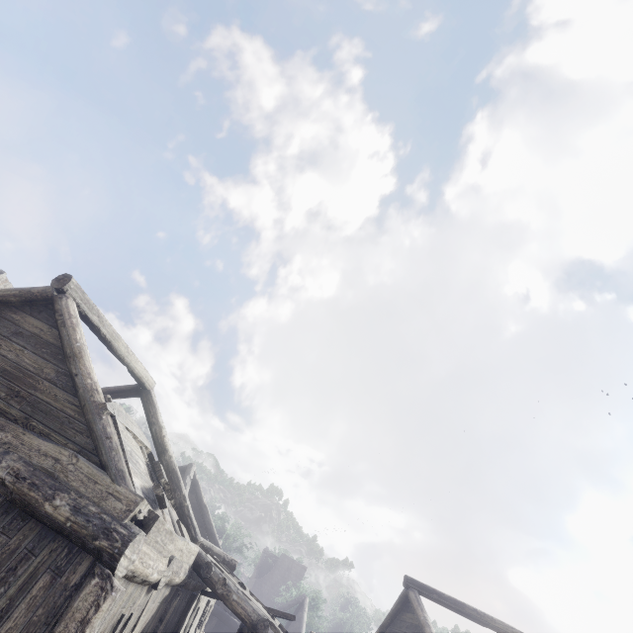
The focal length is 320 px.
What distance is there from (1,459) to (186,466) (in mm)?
14482

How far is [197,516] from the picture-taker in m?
16.4

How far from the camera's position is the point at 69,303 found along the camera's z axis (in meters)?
6.98

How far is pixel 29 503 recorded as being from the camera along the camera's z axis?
15.1 ft

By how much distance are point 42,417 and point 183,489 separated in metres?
4.87

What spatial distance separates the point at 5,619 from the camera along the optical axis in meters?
3.81

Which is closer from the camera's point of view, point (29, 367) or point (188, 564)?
point (29, 367)

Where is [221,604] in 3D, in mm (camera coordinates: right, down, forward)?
(-6719, 20297, 22281)

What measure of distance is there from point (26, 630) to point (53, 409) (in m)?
3.09

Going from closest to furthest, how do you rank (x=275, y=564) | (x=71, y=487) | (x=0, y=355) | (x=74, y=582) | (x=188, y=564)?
(x=74, y=582), (x=71, y=487), (x=0, y=355), (x=188, y=564), (x=275, y=564)

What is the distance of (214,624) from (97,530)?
2507 cm

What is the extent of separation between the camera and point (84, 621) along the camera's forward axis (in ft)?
12.8

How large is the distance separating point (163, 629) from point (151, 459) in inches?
178

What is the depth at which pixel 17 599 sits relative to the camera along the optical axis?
155 inches

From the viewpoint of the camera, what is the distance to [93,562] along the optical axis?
14.3 feet

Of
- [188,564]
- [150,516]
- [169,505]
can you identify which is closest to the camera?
[150,516]

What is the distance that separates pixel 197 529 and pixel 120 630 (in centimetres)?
320

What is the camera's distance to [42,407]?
571 cm

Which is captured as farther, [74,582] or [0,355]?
[0,355]

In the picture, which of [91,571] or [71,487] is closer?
[91,571]

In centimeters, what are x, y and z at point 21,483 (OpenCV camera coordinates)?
(-440, 248, 472)

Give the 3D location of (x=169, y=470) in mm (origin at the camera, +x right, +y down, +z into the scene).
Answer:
(-4318, 4521, 9305)

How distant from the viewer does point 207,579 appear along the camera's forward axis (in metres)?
8.18
